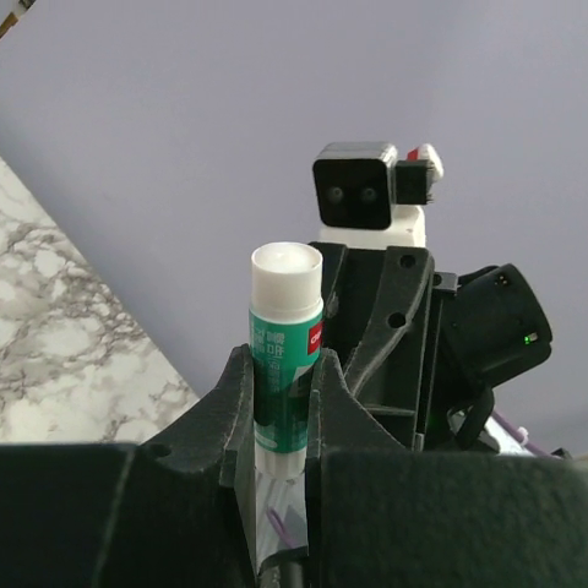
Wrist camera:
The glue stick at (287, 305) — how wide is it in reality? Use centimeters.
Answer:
1.6 cm
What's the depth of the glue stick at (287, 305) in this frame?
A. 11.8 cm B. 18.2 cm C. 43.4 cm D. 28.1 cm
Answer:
A
